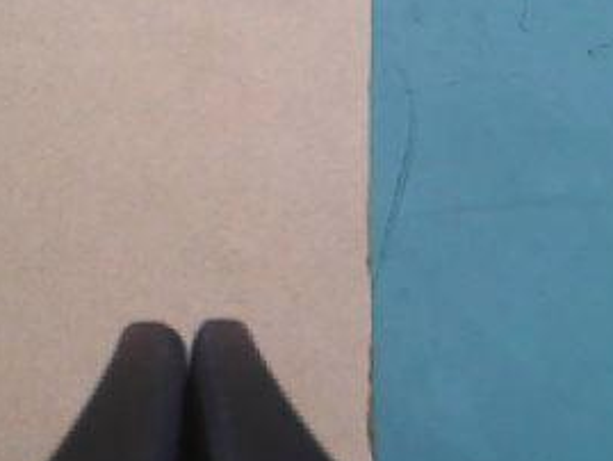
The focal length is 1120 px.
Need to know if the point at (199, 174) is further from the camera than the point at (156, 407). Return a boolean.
True
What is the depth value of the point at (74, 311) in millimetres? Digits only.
236
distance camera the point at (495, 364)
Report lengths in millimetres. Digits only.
244
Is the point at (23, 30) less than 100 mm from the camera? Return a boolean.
False
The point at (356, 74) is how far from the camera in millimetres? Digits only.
252
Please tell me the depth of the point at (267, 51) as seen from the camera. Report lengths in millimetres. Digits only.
251
